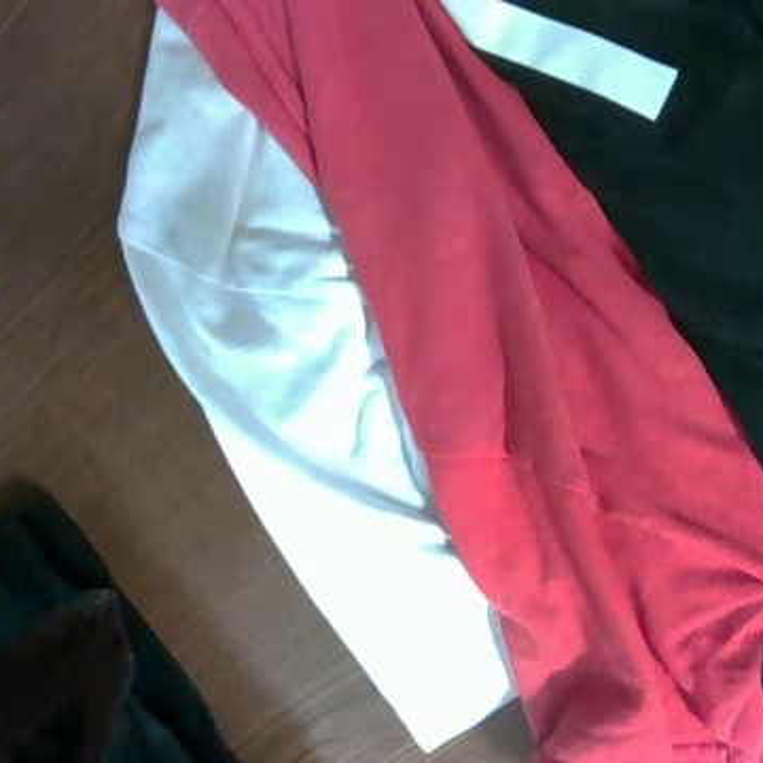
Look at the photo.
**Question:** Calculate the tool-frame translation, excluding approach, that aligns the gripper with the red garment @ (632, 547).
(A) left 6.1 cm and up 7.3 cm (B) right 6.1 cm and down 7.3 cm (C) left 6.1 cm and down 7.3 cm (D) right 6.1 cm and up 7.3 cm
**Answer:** (B)

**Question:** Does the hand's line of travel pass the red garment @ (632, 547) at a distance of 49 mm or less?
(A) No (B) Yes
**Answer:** (A)

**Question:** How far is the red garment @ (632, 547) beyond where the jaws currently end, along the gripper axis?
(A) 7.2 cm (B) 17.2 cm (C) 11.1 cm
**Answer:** (C)

